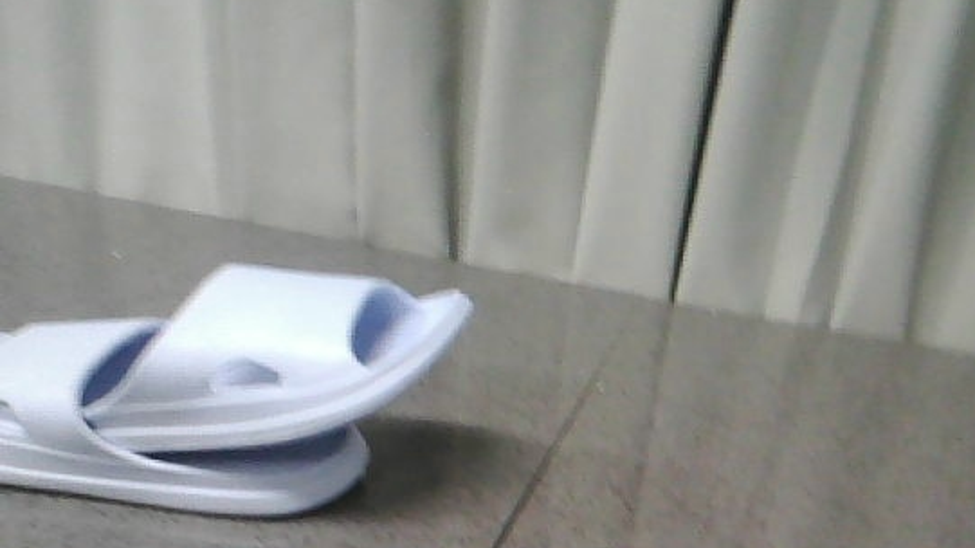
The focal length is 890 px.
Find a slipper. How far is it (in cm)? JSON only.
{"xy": [274, 356], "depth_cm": 38.1}
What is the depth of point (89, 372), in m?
0.402
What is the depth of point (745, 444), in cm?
52.4
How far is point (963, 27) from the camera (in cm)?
62.3
